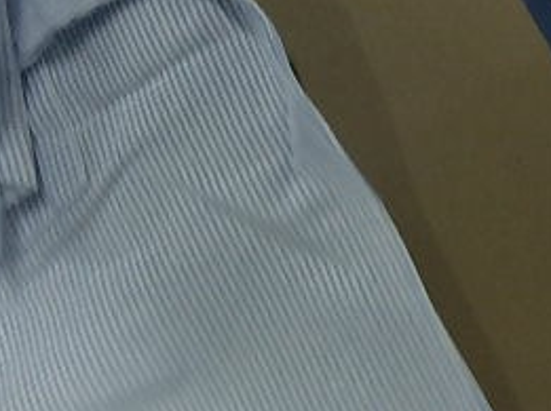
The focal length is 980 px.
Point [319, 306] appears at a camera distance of 30.3 centimetres.
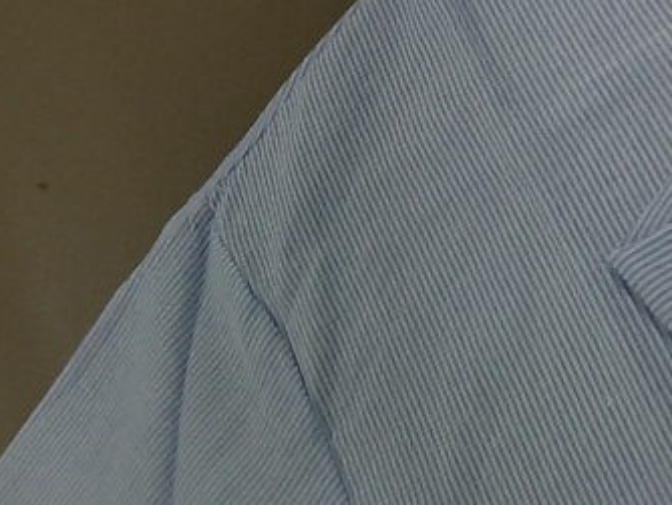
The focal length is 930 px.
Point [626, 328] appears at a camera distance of 28.4 centimetres.
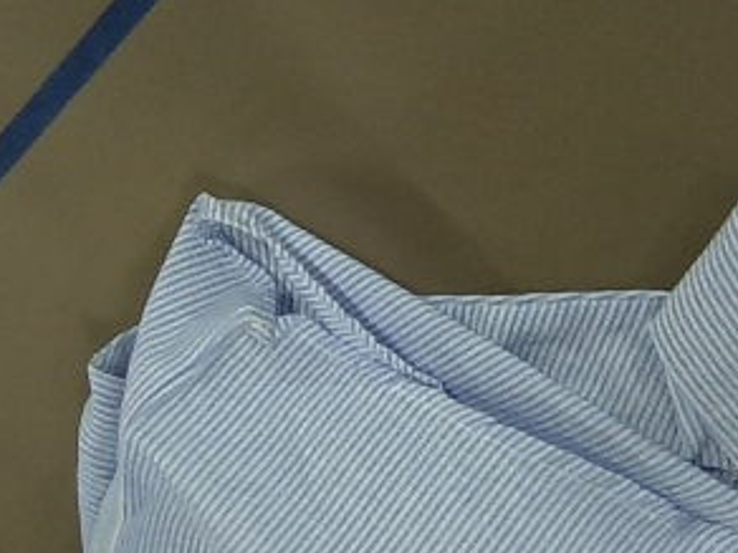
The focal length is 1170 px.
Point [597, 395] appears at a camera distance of 32.4 centimetres.
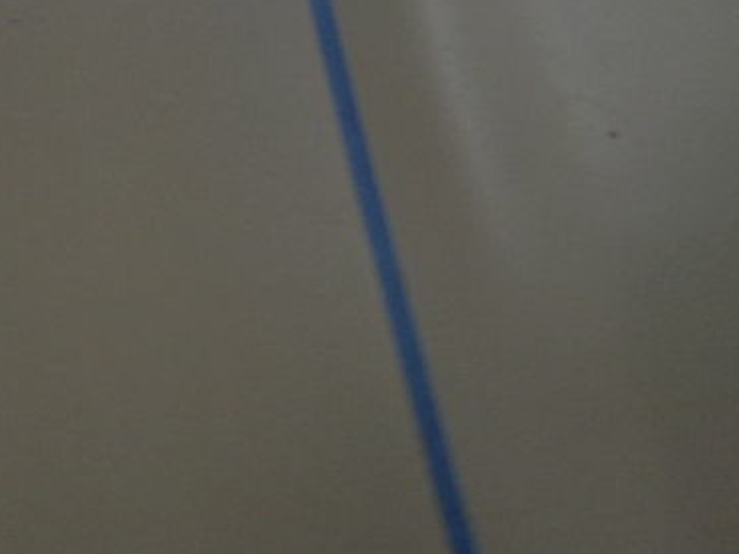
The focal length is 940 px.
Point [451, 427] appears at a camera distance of 36.8 centimetres.
